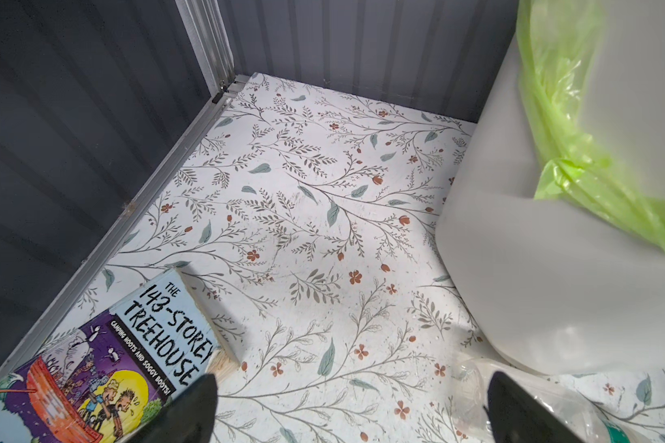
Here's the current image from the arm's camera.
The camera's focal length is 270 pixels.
<question>You're trying to reach the cartoon-covered paperback book seen at (88,369). Move left or right?</question>
<answer>To line up with the cartoon-covered paperback book seen at (88,369), the gripper must shift left.</answer>
<question>Teleop check — nudging the hand 6 in forward, would it still be short of the cartoon-covered paperback book seen at (88,369)? True or false?</question>
<answer>false</answer>
